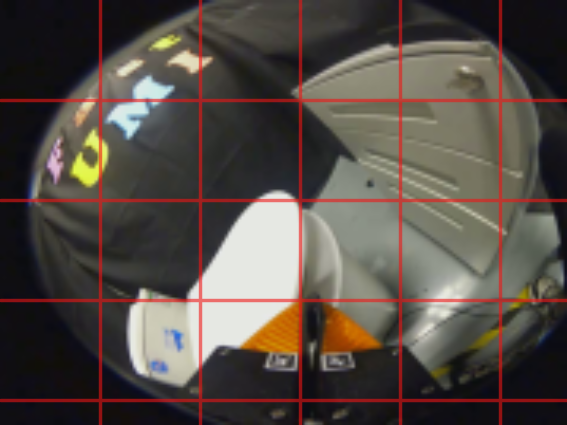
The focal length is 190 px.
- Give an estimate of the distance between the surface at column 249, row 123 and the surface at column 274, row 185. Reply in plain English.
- Straight line: 414 millimetres.
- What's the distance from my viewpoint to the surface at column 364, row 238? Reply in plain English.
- Depth: 662 millimetres.
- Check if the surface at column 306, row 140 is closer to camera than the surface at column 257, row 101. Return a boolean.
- False
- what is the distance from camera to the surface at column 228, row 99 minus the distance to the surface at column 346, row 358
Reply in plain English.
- About 766 millimetres further away.
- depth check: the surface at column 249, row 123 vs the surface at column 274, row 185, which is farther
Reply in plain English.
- Farther: the surface at column 274, row 185
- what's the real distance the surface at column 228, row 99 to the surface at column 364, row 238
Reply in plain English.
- Best guess: 1007 millimetres.
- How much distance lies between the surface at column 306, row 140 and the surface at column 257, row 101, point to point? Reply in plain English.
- Roughly 397 millimetres.
